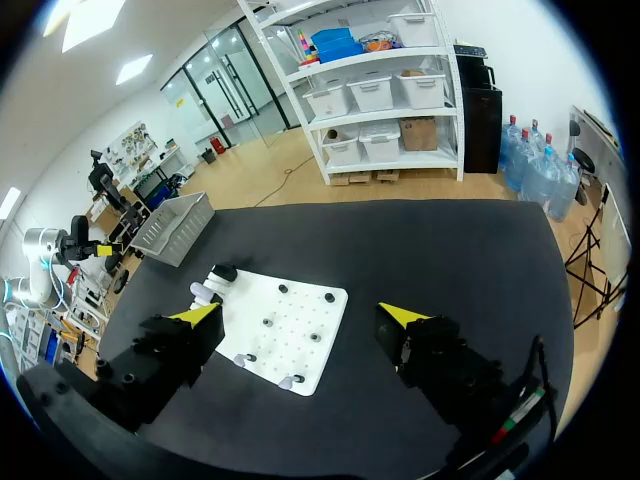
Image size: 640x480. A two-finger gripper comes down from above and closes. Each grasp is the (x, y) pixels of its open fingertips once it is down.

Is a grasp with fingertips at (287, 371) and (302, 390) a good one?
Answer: Yes

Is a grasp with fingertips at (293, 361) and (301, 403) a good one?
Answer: Yes

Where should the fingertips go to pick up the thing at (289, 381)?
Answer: [[285, 371], [303, 392]]

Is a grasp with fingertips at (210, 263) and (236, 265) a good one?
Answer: No

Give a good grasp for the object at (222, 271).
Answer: [[213, 275], [242, 279]]

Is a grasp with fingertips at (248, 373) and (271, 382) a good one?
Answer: No

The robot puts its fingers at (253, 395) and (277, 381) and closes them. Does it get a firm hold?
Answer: No

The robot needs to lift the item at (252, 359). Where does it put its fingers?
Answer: [[234, 354], [265, 370]]

